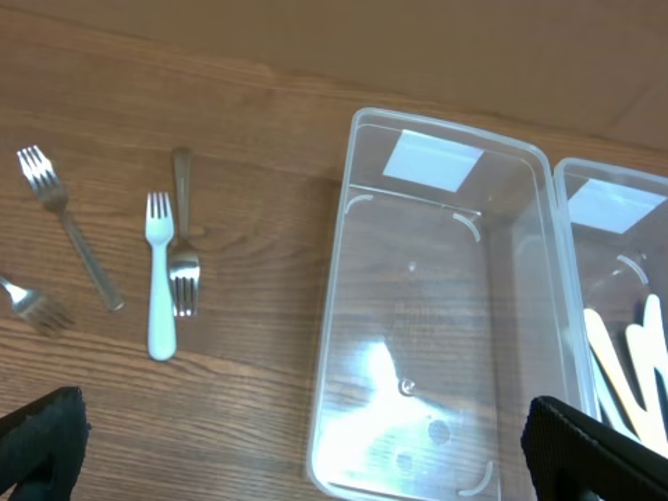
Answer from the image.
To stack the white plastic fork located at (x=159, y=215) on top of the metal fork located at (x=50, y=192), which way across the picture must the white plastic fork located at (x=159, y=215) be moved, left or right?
left
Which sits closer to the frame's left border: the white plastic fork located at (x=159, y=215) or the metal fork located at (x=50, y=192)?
the metal fork
